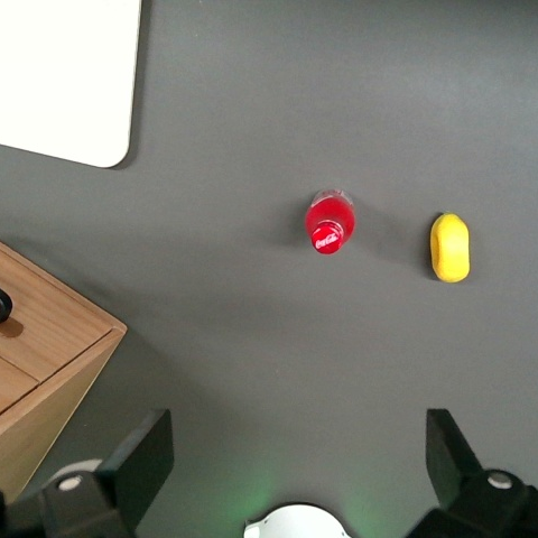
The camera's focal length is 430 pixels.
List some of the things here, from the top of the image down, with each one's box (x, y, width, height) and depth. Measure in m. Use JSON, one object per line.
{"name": "red coca-cola bottle", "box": [305, 189, 50, 65], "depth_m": 0.386}
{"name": "yellow oblong object", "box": [430, 213, 40, 69], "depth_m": 0.504}

